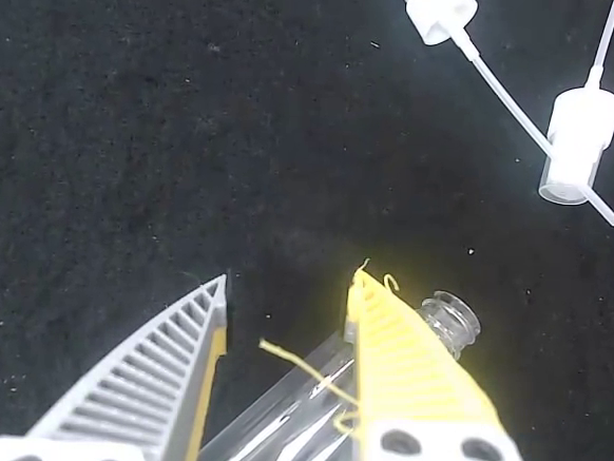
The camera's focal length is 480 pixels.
Query: the depth at pixel (599, 265)? I need it in m. Format: JSON
Result: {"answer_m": 0.196}
Query: the depth at pixel (291, 246)? I need it in m. Format: JSON
Result: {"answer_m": 0.176}
Query: the depth at pixel (314, 64)? I need it in m. Format: JSON
Result: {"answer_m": 0.197}
Query: the depth at pixel (13, 12)? I need it in m. Format: JSON
Result: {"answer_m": 0.181}
